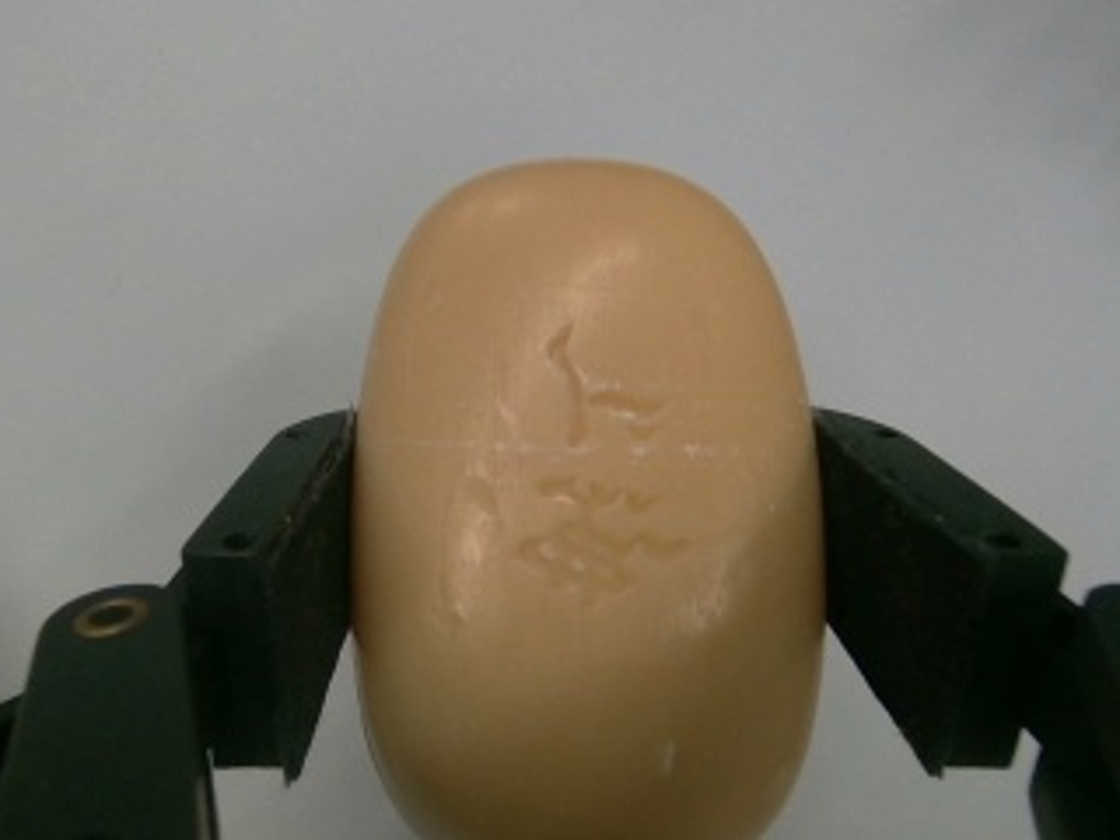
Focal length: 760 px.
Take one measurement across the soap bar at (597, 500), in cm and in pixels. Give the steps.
Actual size ≈ 4.9 cm
Endpoints: (355, 500), (817, 500)
Size in the image = 817 - 355 = 462 px
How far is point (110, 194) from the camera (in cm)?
20.9
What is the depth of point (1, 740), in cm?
6.2
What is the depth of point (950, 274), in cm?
19.3
